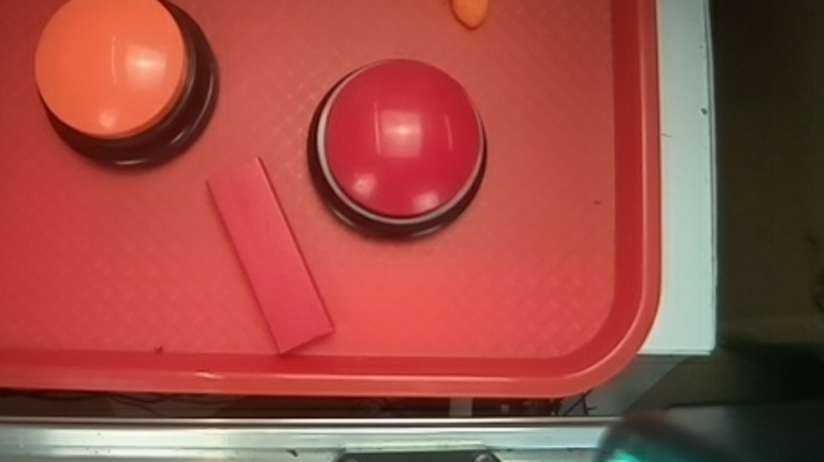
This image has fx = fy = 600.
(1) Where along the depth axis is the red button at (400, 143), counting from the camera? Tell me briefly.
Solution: About 26.2 cm from the camera.
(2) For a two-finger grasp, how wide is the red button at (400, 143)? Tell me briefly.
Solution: My estimate is 7.7 cm.
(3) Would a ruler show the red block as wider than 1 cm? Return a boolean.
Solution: True
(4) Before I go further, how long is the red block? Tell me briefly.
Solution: Around 8.9 cm, longest side.
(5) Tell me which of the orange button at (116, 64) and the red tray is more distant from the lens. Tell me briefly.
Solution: The red tray is more distant.
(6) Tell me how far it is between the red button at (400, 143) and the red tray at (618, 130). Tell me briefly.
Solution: My estimate is 12.2 cm.
